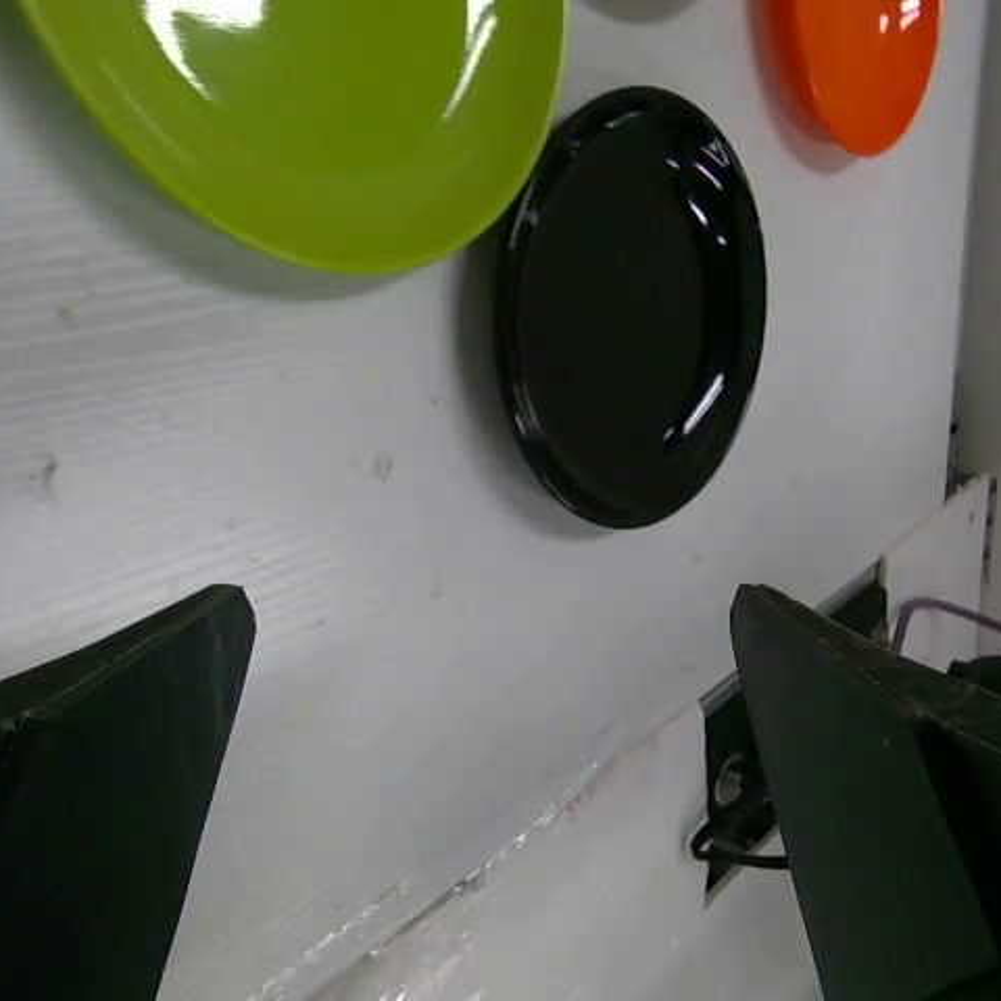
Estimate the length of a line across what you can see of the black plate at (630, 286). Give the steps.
Physical span ~ 14.8 cm
Opposite edges: (629, 88), (629, 526)
Span in the image = 526 - 88 = 438 px
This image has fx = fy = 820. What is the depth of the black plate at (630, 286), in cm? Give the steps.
Depth = focal length * physical span / span in the image = 820 * 14.8 / 438 = 27.7 cm
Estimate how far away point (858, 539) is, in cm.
49.1
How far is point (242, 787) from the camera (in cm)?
22.4
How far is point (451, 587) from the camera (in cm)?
26.5
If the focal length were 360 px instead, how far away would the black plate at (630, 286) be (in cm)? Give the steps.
Depth = focal length * physical span / span in the image = 360 * 14.8 / 438 = 12.2 cm
